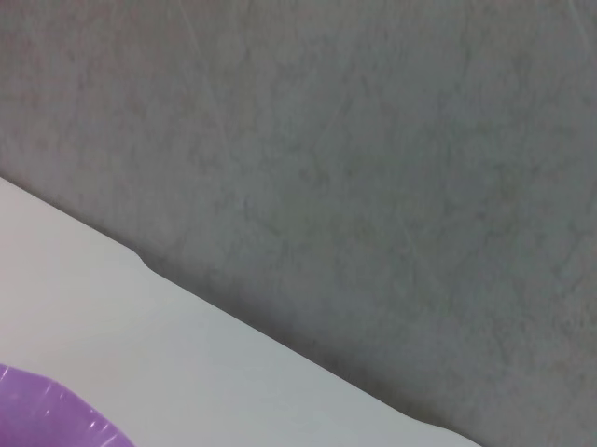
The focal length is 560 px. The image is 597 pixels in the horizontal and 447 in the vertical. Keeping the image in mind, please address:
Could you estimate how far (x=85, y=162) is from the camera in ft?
2.323

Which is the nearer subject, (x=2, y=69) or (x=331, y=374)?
(x=331, y=374)

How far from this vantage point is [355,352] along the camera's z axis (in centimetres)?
59.4

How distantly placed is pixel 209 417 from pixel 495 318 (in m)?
0.283

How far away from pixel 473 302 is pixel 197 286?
0.310 m

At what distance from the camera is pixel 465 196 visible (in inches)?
21.18

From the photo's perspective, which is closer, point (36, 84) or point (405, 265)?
point (405, 265)

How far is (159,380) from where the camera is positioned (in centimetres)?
43.9

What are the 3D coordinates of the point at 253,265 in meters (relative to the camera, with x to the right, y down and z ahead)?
(-0.057, 0.046, 0.630)

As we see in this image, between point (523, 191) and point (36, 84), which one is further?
point (36, 84)

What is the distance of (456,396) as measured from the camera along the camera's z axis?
22.00 inches

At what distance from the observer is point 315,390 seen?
52.2cm

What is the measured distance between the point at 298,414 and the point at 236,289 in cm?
20.4

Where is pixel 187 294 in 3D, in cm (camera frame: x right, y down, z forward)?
(-12.7, 7.6, 61.3)

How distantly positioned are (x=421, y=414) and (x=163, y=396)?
0.911 feet

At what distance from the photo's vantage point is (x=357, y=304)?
1.928 feet

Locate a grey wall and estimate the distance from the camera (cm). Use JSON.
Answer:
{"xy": [354, 168], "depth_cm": 57.6}

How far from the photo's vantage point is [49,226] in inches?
25.84
